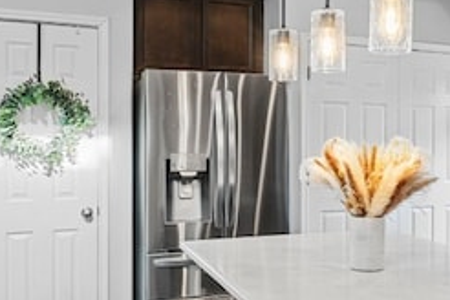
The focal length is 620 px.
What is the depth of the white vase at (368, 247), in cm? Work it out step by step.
Edge pixels: (366, 216), (366, 272)
True size ≈ 18.9 cm
Apparent size = 272 − 216 = 56 px
Depth = focal length × true size / apparent size = 620 × 18.9 / 56 = 209.2 cm
